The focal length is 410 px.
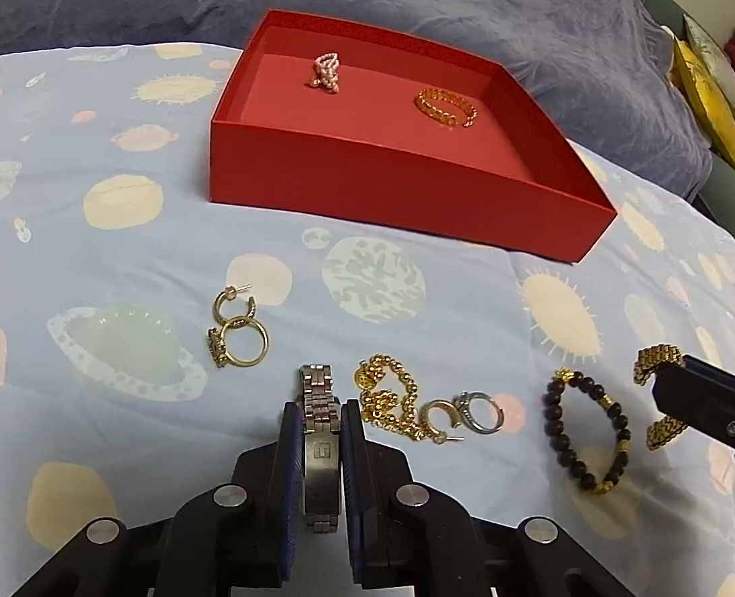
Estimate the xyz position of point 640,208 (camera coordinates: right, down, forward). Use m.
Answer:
(0.311, -0.103, 0.389)

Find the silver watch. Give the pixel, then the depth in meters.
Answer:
(320, 459), 0.117 meters

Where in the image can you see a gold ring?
[446, 106]

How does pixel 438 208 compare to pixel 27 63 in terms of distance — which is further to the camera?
pixel 27 63

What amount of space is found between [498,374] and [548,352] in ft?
0.134

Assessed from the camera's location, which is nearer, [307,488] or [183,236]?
[307,488]

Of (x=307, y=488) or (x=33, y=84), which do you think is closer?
(x=307, y=488)

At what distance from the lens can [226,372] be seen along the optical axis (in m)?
0.150

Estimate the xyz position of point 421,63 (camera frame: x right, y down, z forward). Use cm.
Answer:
(5.9, -23.3, 36.6)

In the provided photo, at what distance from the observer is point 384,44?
0.348 metres

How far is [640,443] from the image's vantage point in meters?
0.189

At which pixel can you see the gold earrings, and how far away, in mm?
[218, 309], 166 mm

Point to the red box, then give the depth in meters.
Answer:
(390, 184), 0.203 meters

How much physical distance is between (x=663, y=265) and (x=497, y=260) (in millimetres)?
229

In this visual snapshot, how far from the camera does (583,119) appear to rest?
0.807 meters

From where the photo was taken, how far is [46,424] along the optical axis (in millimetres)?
113

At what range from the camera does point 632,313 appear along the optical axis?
258 mm

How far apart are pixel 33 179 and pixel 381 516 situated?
0.250 meters

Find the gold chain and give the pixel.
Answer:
(387, 399)

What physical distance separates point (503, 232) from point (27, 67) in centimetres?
44.5

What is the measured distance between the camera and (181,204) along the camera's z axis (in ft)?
0.641

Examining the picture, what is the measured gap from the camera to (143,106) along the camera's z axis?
24.4 centimetres
